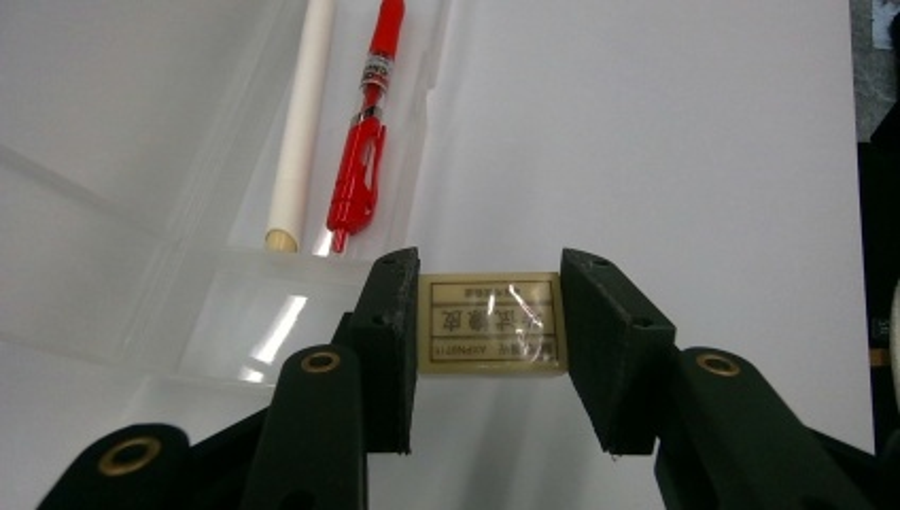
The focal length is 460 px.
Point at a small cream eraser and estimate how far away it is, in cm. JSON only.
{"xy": [491, 324], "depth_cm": 9.1}
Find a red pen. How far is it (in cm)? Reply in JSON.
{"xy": [355, 196], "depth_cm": 17.0}
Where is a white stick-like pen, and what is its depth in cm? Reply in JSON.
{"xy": [298, 141], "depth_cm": 18.3}
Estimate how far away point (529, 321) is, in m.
0.092
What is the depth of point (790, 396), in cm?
14.2
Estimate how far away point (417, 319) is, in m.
0.092
